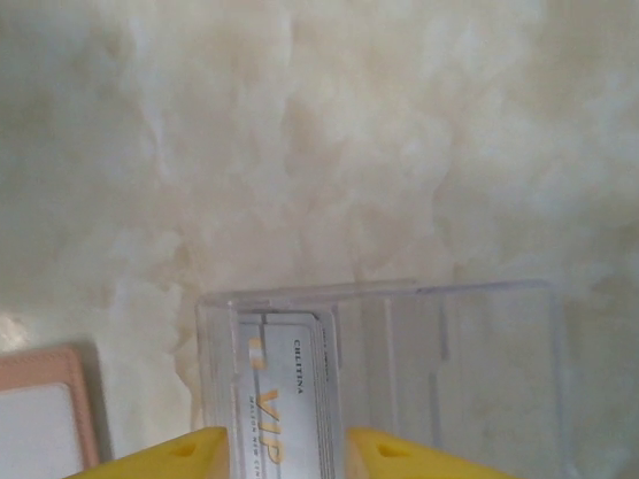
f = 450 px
**Question:** Does the ray from the fingers go within 13 mm of the pale credit card seen at (283, 389)? Write 1 for yes and 0 for no.
**Answer:** 0

**Question:** remaining gripper advance to the pale credit card seen at (283, 389)?
**Answer:** 57 mm.

